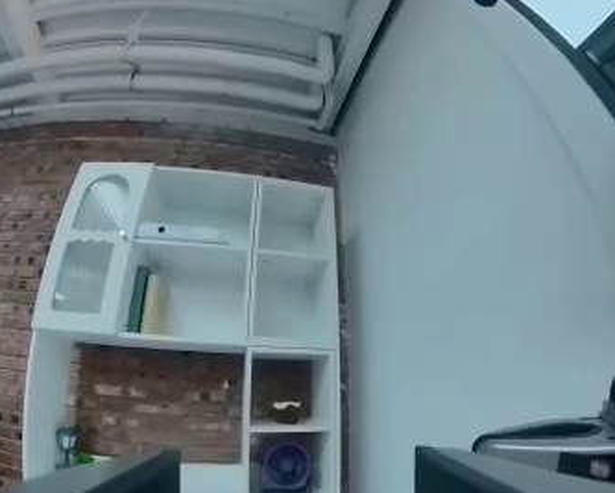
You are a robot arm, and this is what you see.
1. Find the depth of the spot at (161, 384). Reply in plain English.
From the lens, the spot at (161, 384) is about 95.6 centimeters away.
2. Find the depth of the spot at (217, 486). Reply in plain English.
From the lens, the spot at (217, 486) is about 74.2 centimeters away.
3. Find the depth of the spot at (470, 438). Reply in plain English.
From the lens, the spot at (470, 438) is about 54.3 centimeters away.
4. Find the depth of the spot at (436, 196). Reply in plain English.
From the lens, the spot at (436, 196) is about 90.0 centimeters away.
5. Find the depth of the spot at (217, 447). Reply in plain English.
From the lens, the spot at (217, 447) is about 89.3 centimeters away.
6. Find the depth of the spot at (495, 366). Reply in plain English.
From the lens, the spot at (495, 366) is about 55.4 centimeters away.
